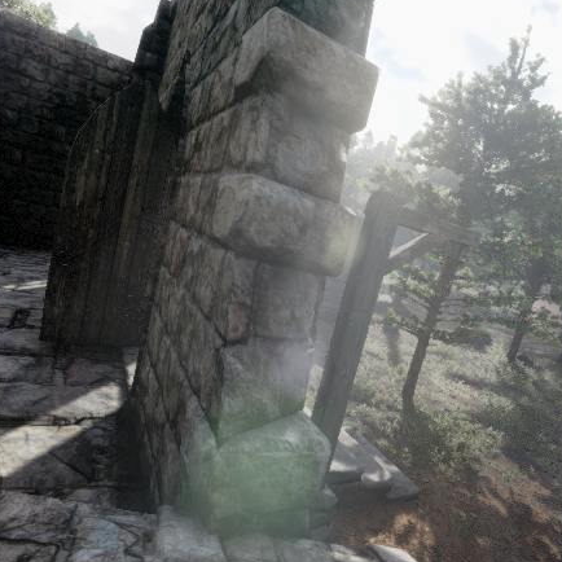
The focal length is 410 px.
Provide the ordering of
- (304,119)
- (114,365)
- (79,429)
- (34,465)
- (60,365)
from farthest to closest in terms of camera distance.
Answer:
(114,365) → (60,365) → (79,429) → (34,465) → (304,119)

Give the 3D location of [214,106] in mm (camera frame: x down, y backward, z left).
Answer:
(-1437, -3576, 530)

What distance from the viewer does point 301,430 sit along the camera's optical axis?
2508mm

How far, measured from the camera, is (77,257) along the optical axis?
232 inches

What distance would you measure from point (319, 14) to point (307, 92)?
1.71 feet

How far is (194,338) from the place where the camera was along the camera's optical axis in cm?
291

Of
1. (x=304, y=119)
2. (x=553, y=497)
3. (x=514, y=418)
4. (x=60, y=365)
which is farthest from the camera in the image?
(x=514, y=418)

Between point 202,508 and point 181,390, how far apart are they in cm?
96

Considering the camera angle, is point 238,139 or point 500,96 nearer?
point 238,139

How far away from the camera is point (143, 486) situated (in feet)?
12.0

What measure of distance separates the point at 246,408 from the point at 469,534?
21.1 feet

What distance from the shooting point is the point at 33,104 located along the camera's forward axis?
41.1 feet

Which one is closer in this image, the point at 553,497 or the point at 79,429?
the point at 79,429

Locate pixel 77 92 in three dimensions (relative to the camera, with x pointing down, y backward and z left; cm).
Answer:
(-537, -1282, 575)

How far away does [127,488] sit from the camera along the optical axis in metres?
3.58

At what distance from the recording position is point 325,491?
487 centimetres

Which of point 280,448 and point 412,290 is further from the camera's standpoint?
point 412,290

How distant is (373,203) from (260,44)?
7.71ft

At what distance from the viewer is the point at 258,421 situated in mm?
2430

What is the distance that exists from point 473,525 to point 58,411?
6742 millimetres

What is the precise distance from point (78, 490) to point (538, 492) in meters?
9.07

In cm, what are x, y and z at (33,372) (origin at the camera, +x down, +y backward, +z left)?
(111, -532, 295)

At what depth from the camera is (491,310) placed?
136 feet
